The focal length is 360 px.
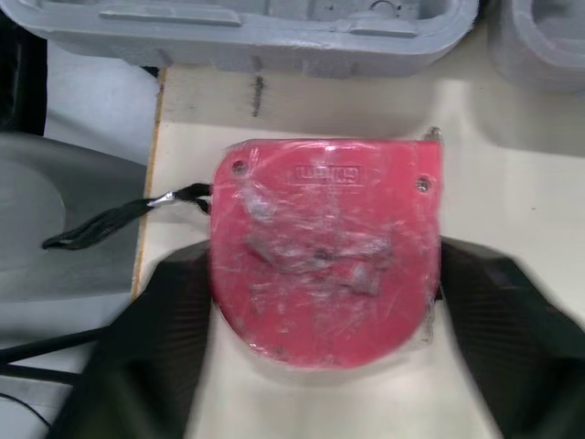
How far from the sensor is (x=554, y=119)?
98 mm

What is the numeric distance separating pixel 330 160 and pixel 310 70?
0.030 m

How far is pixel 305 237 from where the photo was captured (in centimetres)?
8.5

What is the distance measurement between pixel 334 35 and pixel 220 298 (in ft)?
0.218

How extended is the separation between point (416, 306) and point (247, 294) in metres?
0.040

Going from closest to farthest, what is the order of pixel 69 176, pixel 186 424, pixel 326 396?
pixel 186 424, pixel 326 396, pixel 69 176

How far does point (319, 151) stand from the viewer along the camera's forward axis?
3.38 inches

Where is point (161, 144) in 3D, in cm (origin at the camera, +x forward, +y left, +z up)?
(10.2, 3.8, 2.2)

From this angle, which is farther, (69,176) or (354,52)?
(69,176)

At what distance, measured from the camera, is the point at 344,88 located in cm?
10.0

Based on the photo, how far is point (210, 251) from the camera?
88 mm

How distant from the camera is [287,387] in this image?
3.89 inches

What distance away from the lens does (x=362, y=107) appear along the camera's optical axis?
0.330 feet

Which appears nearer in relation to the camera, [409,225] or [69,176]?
[409,225]

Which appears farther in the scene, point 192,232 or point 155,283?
point 192,232

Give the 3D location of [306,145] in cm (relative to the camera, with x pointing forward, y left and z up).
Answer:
(8.6, -0.3, 1.8)

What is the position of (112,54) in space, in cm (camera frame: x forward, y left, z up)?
(9.8, 5.0, 4.6)

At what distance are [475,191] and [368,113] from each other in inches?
1.46

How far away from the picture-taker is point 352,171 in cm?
8.5

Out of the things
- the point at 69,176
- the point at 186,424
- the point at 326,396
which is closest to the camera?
the point at 186,424

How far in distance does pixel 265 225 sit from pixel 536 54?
7.7 cm

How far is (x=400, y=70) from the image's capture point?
0.093 m
